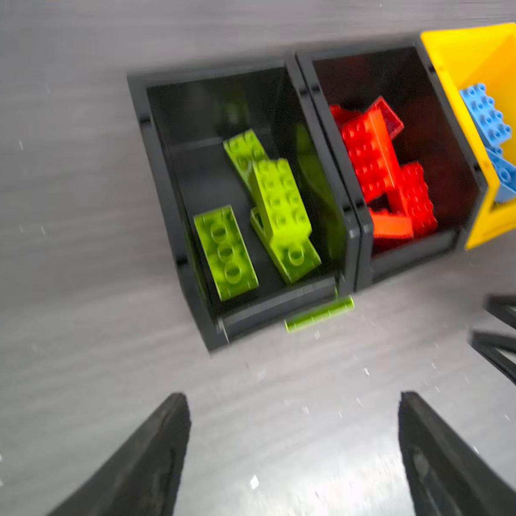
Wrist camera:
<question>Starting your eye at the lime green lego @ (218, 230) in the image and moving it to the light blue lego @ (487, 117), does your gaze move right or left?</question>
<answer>Right.</answer>
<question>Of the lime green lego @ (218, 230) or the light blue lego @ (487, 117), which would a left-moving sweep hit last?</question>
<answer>The lime green lego.</answer>
